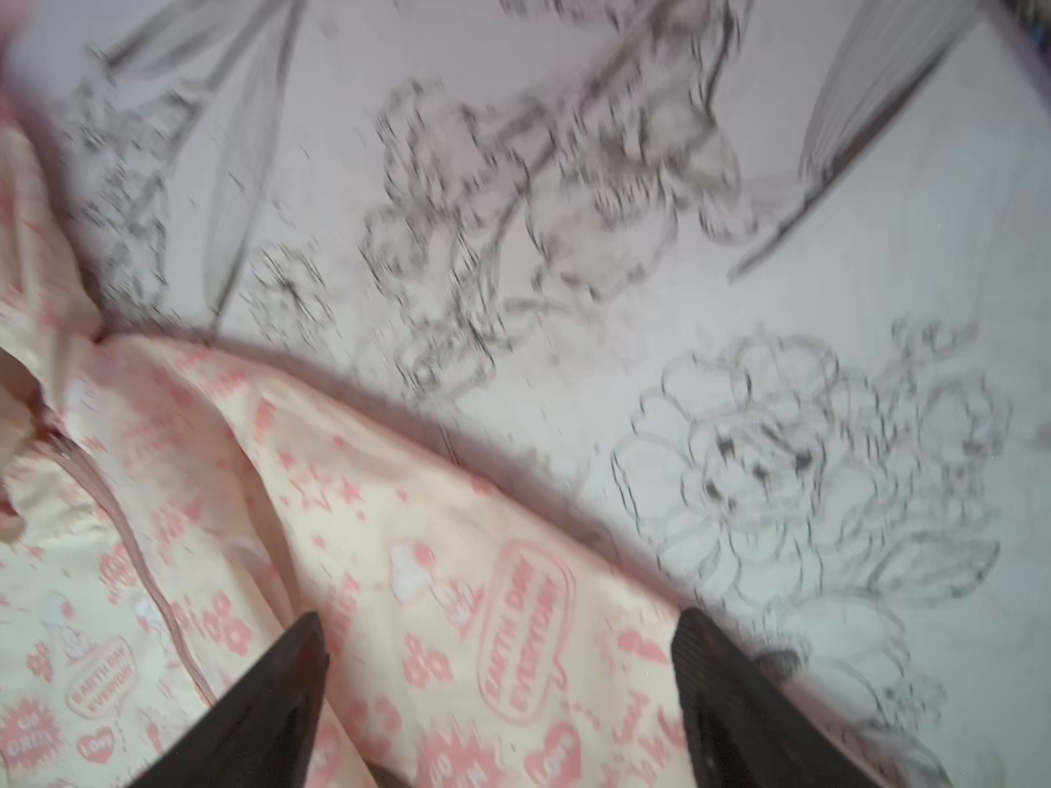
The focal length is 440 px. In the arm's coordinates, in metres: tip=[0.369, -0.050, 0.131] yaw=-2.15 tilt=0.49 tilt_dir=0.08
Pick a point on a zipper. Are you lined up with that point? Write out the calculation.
Zipper: pixel (60, 452)
Where the gripper would land: (580, 481)
Error right in the picture ≈ -0.350 m
Error up in the picture ≈ -0.010 m, ignoring height (the point only appears above the landing spot because of the viewpoint)
Picture right, in the arm's axes = (cos(yaw), sin(yaw)) = (cos(-2.15), sin(-2.15)) = (-0.547, -0.837)
Picture up, in the arm's axes = (-sin(yaw), cos(yaw)) = (0.837, -0.547)
Move = error right × picture right + error up × picture up = -0.350 × (-0.547, -0.837) + (-0.010) × (0.837, -0.547) = (0.183, 0.298) m
New position = tip + move = (0.369, -0.050) + (0.183, 0.298) = (0.552, 0.248) m
Distance to move = √(0.183² + 0.298²) = 0.350 m
Lined up (within 0.02 m)? 0.350 ≥ 0.02, so no
